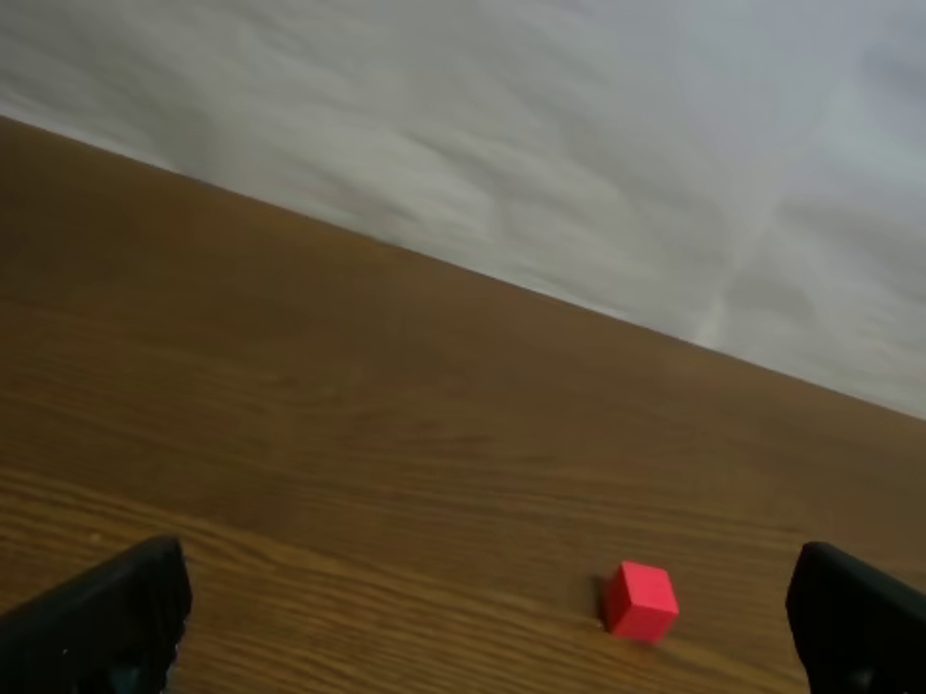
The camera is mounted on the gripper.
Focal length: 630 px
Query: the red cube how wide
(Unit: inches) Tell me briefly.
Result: The red cube: about 1.5 inches.
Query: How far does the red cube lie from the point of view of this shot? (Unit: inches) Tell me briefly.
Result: Around 12.1 inches.
